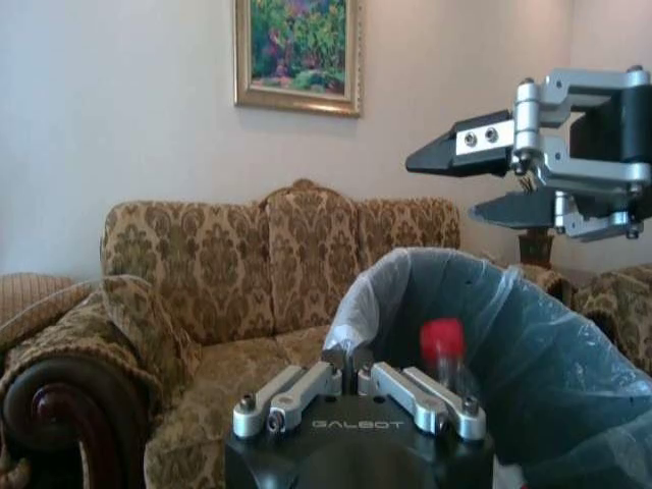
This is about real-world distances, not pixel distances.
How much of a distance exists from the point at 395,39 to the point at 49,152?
207.5cm

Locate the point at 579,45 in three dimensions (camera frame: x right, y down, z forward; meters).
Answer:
(2.320, -1.402, 3.036)

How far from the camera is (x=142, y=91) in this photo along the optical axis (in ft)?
5.616

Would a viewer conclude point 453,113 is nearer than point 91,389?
No

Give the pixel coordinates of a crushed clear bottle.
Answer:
(445, 352)

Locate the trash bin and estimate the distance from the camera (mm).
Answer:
(530, 345), 288 mm

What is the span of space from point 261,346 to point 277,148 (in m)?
0.935

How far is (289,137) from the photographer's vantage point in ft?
6.690

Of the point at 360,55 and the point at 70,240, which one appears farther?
the point at 360,55

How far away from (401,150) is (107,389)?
78.56 inches

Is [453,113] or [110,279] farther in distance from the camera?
[453,113]

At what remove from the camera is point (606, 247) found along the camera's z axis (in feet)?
8.960

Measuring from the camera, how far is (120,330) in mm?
1064

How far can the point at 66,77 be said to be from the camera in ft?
5.205

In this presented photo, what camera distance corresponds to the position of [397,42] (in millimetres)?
2290

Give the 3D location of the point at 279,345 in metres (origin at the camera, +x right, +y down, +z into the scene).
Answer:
(-0.235, 0.350, 1.556)

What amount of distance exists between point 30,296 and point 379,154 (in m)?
1.921

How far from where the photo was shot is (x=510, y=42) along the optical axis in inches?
107.12

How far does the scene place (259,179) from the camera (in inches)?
77.86
